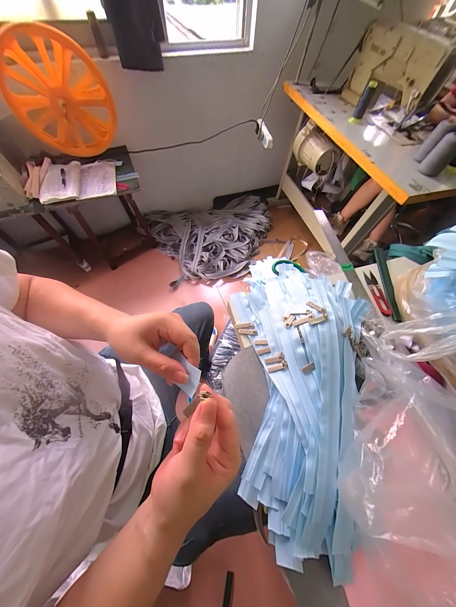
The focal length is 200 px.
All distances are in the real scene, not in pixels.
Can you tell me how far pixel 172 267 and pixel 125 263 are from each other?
1.029 ft

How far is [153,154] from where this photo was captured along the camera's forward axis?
52.21 inches

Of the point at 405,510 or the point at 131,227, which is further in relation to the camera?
the point at 131,227

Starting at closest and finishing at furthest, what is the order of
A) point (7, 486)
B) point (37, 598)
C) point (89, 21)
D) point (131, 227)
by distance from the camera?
point (7, 486)
point (37, 598)
point (89, 21)
point (131, 227)

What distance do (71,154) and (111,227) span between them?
0.496 m

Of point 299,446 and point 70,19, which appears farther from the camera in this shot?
point 70,19

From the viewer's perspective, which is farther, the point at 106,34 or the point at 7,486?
the point at 106,34

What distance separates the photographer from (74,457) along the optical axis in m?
0.241

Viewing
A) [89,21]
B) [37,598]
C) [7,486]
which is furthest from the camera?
[89,21]

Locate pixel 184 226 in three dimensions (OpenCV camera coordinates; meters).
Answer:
(-0.305, -0.546, 1.408)

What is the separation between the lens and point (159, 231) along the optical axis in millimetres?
1342

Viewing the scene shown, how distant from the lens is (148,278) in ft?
4.304

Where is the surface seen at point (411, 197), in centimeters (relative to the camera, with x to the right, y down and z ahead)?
(60.0, -34.7, 65.4)

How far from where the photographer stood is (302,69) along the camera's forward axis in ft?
4.001

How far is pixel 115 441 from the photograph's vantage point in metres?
0.314

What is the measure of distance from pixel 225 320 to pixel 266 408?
816mm

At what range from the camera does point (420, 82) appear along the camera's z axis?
76.0 centimetres

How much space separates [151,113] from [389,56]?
3.438ft

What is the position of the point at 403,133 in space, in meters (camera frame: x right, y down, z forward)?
(0.777, -0.751, 0.882)

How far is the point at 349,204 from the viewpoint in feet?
4.147

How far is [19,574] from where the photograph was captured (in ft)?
0.528

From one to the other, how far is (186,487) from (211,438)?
0.044 meters

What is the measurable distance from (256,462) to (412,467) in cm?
21.9
